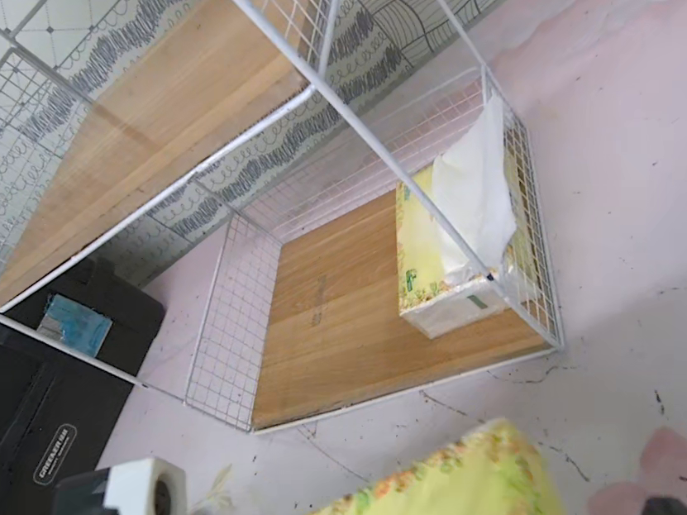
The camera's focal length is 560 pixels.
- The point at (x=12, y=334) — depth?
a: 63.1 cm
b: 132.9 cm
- a: 63.1 cm
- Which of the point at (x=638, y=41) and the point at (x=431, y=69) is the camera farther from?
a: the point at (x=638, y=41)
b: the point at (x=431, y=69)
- b: the point at (x=431, y=69)
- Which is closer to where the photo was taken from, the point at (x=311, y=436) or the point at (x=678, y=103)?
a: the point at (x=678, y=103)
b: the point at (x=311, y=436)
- a: the point at (x=678, y=103)
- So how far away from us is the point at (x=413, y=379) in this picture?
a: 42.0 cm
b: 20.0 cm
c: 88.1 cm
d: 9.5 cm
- a: 42.0 cm
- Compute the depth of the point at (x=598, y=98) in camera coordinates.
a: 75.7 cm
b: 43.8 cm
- b: 43.8 cm
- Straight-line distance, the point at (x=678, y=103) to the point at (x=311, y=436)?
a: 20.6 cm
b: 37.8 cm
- b: 37.8 cm
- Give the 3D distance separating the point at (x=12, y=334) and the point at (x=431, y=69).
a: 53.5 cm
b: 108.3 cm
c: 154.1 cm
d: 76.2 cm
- a: 53.5 cm
